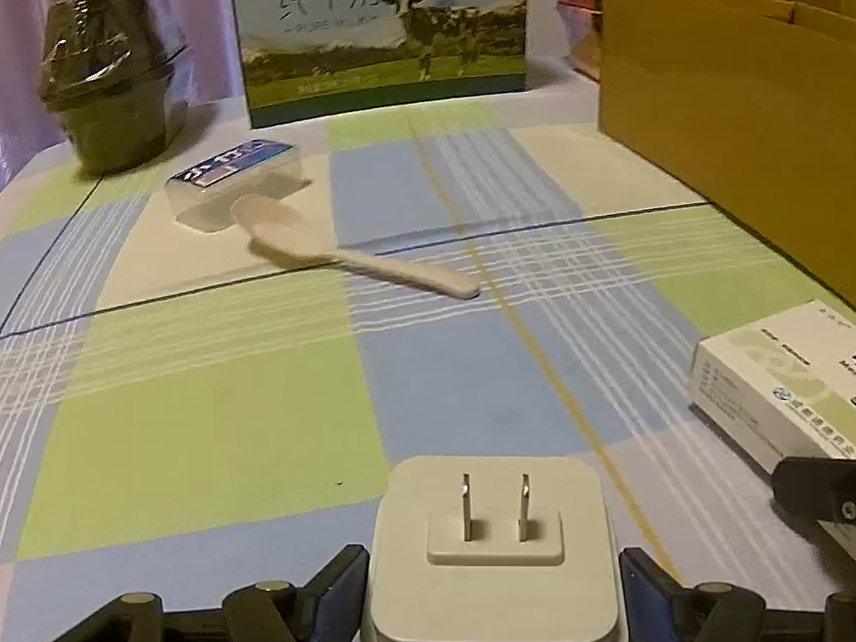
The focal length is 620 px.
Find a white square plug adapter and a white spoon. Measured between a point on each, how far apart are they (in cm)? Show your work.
White square plug adapter: at (496, 590), depth ~ 13.1 cm
White spoon: at (260, 216), depth ~ 32.6 cm
Offset in the image plane ~ 20.2 cm
Depth offset = 32.6 - 13.1 = 19.5 cm
Total distance = sqrt(offset in the image plane**2 + depth offset**2) = sqrt(20.2**2 + 19.5**2) = 28.1 cm
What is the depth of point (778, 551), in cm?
18.0
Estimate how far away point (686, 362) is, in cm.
25.4
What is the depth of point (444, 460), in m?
0.16
